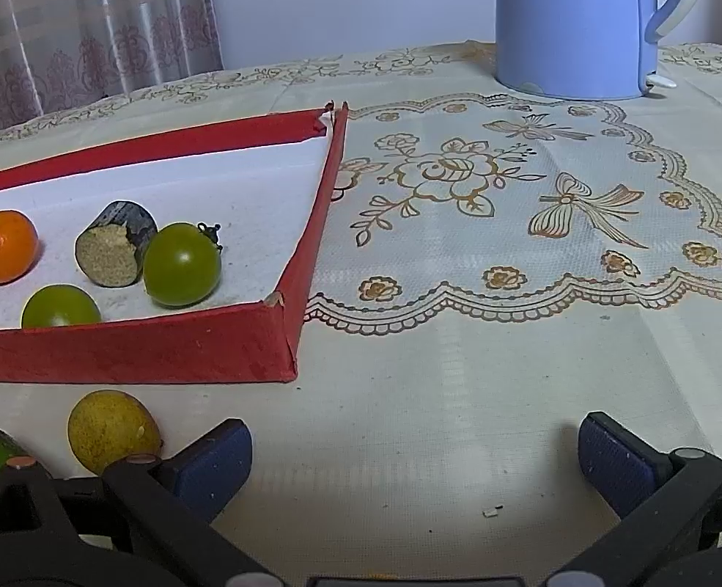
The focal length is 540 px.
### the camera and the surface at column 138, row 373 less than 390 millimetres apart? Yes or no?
yes

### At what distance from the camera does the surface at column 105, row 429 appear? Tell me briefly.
I'd say 149 millimetres.

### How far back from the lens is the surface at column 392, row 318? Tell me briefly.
The surface at column 392, row 318 sits about 211 millimetres away.

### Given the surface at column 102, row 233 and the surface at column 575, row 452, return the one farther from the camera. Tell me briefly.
My answer is the surface at column 102, row 233.

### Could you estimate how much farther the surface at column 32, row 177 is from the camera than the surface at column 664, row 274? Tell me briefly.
Roughly 139 millimetres.

